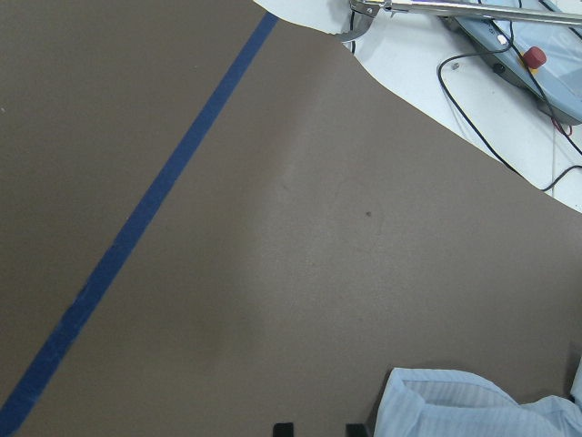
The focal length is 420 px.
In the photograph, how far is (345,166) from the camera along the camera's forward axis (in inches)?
11.43

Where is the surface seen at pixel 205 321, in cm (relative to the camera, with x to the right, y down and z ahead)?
(-4.4, 5.1, 21.4)

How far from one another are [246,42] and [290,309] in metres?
0.188

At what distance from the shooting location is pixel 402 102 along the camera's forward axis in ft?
1.114

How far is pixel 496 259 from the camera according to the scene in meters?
0.315

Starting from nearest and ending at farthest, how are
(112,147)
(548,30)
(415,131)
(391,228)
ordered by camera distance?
(112,147) → (391,228) → (415,131) → (548,30)

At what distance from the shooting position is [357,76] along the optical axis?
1.082 ft

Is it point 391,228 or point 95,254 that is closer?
point 95,254

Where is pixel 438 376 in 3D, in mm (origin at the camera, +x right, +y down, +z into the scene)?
(89, 94, 256)

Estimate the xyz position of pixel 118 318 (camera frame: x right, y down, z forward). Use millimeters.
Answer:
(-81, 46, 199)

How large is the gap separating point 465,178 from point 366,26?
0.835 feet

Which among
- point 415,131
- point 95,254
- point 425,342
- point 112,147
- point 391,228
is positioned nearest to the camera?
point 95,254

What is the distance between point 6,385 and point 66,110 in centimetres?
13.8

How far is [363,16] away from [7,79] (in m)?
0.400

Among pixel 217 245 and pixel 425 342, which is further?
pixel 425 342

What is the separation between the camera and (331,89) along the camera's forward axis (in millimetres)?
313

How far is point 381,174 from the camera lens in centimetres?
30.1

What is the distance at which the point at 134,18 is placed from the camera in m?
0.267

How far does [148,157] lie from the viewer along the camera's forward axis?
0.235m

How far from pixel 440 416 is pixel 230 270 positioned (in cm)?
14.9

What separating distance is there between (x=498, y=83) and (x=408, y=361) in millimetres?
501

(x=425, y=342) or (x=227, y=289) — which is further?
(x=425, y=342)

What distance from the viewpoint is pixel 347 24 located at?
51.6 cm
